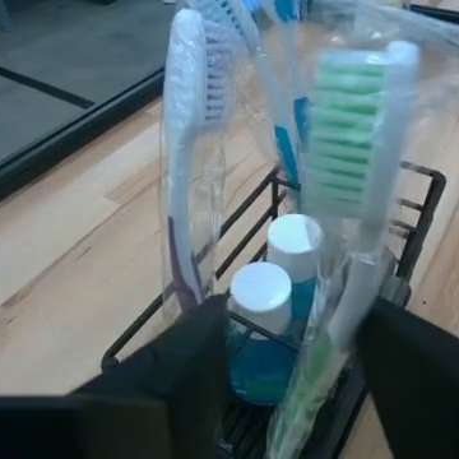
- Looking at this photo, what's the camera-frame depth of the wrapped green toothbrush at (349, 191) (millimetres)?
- The range from the camera to the wrapped green toothbrush at (349, 191) is 84 millimetres.
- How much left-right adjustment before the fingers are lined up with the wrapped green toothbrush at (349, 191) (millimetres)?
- I need to move sideways to line up with the wrapped green toothbrush at (349, 191), and the move is 9 millimetres to the right.
